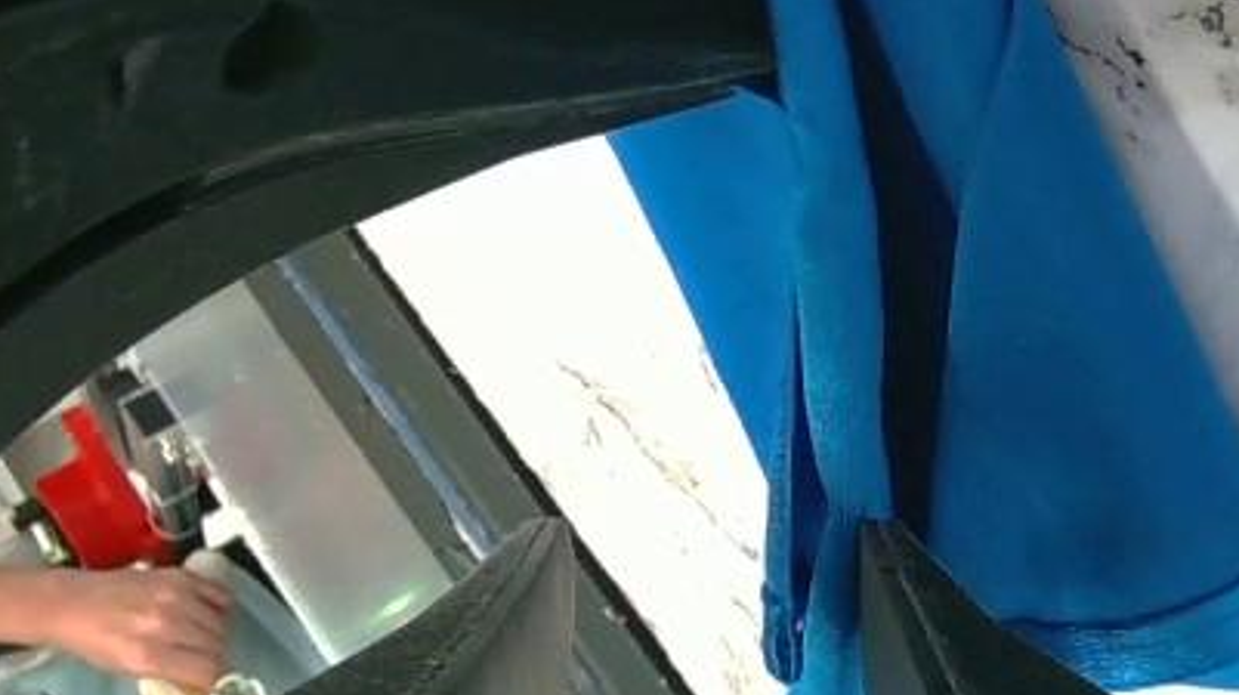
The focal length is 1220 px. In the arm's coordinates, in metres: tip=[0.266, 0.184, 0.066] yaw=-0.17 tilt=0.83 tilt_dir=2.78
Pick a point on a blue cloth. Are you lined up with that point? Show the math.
Blue cloth: at (950, 230)
Going straight down, the gripper lands at: (864, 443)
Offset right in the picture ≈ -0.002 m
Offset up in the picture ≈ 0.027 m
Picture right, in the arm's axes = (cos(yaw), sin(yaw)) = (cos(-0.17), sin(-0.17)) = (0.986, -0.169)
Picture up, in the arm's axes = (-sin(yaw), cos(yaw)) = (0.169, 0.986)
Move = offset right · picture right + offset up · picture up = -0.002 · (0.986, -0.169) + 0.027 · (0.169, 0.986) = (0.003, 0.027) m
New position = tip + move = (0.266, 0.184) + (0.003, 0.027) = (0.269, 0.211) m
Distance to move = √(0.003² + 0.027²) = 0.027 m
Lined up (within 0.02 m)? 0.027 ≥ 0.02, so no
